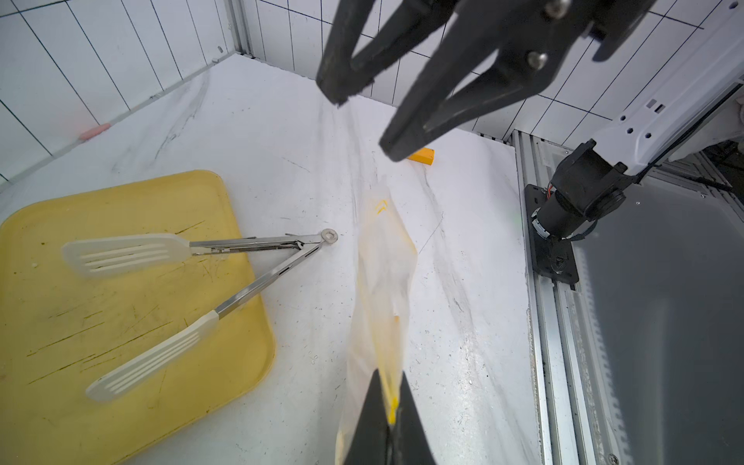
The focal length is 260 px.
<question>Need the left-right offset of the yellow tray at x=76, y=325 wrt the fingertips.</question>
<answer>Left by 300 millimetres.</answer>
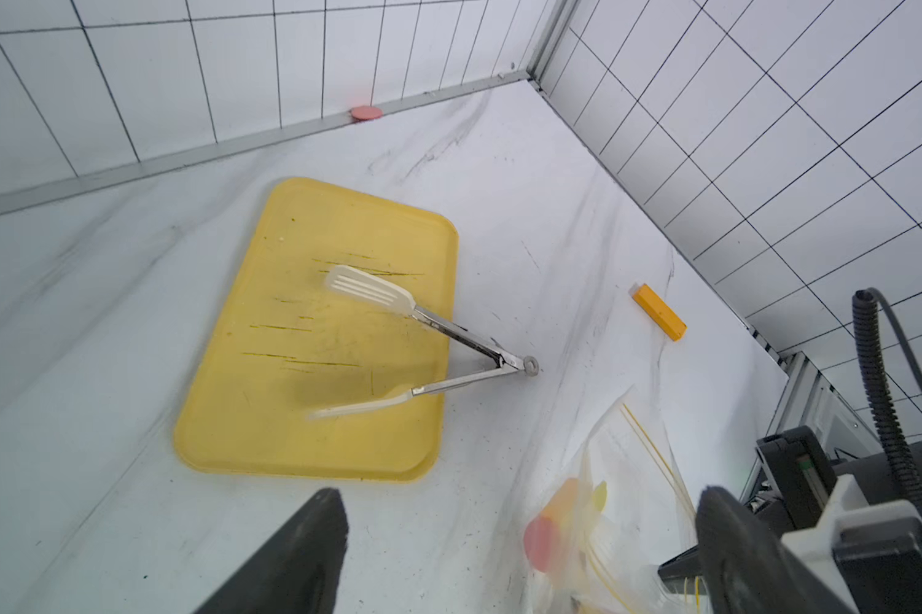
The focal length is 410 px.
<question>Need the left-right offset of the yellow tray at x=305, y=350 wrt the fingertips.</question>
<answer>Left by 202 millimetres.</answer>
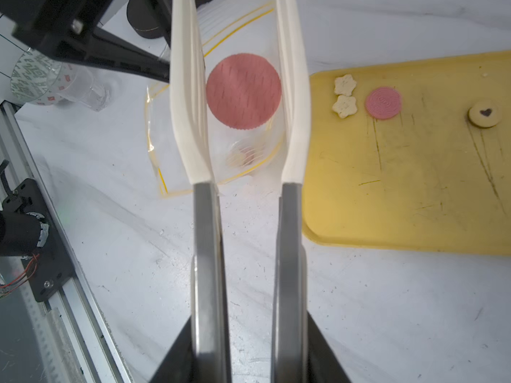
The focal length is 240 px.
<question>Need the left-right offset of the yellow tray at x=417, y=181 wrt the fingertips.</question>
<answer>Right by 197 millimetres.</answer>
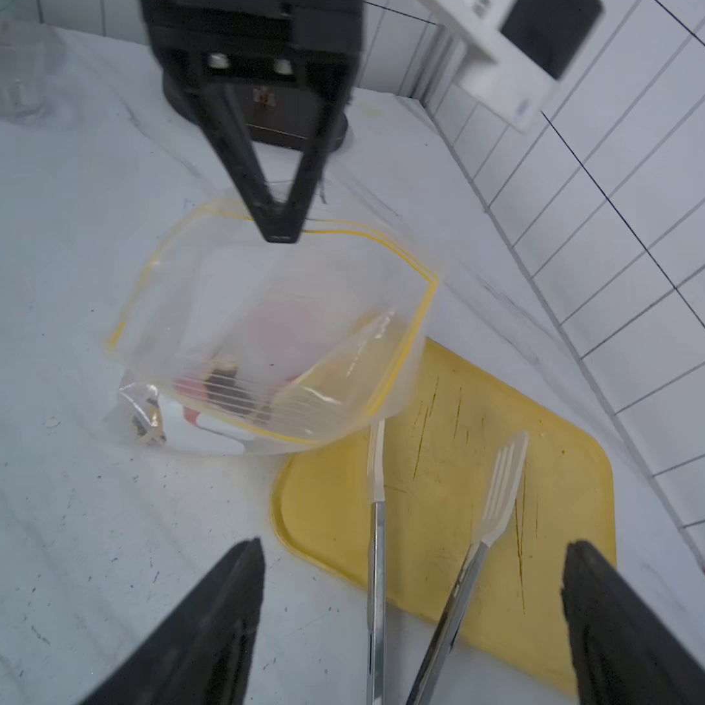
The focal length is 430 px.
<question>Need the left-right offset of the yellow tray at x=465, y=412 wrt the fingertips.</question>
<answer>Right by 49 millimetres.</answer>
